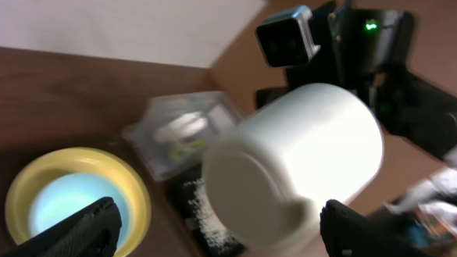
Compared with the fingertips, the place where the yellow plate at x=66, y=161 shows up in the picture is higher.
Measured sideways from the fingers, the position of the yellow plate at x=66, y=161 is 240 mm left.
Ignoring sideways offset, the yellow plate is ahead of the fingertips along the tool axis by 254 mm.
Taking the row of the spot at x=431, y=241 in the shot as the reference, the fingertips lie above it.
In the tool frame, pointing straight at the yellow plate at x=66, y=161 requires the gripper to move down.
